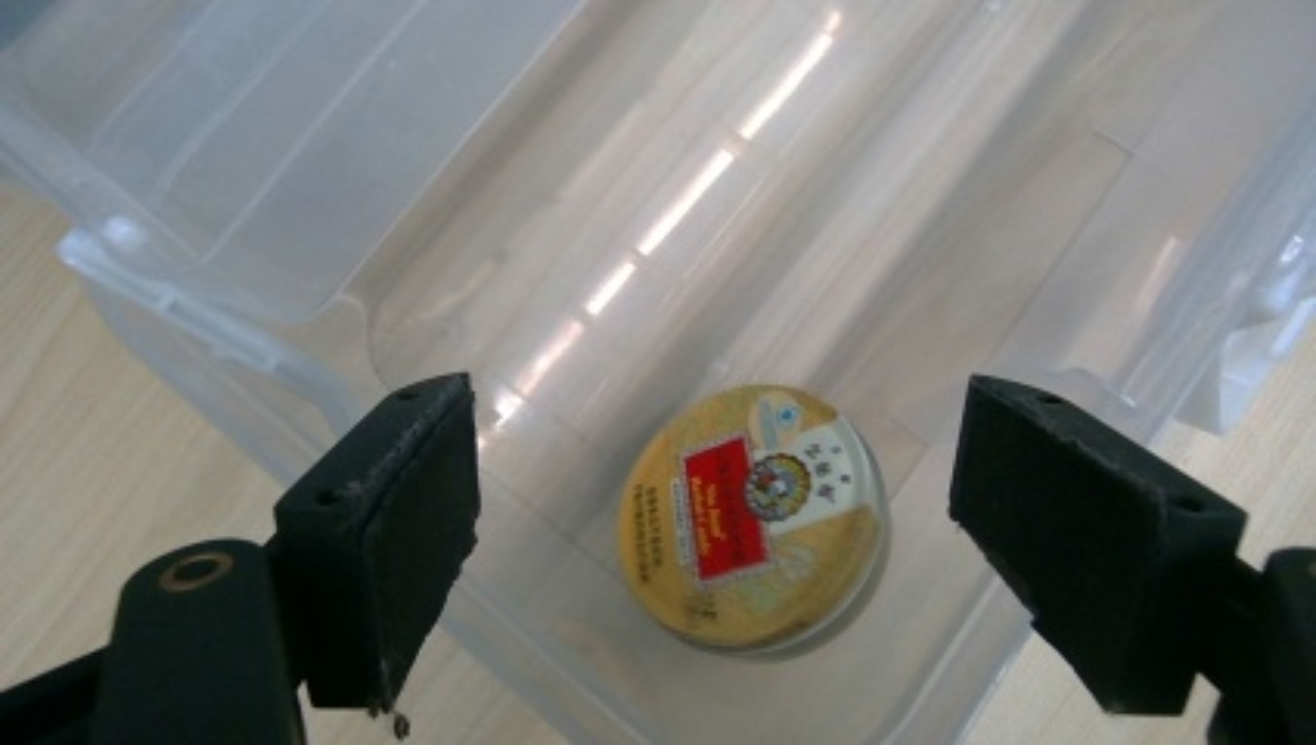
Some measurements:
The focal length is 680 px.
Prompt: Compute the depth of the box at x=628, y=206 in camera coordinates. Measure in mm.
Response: 233

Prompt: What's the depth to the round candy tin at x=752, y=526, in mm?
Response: 169

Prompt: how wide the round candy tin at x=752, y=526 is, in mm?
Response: 69

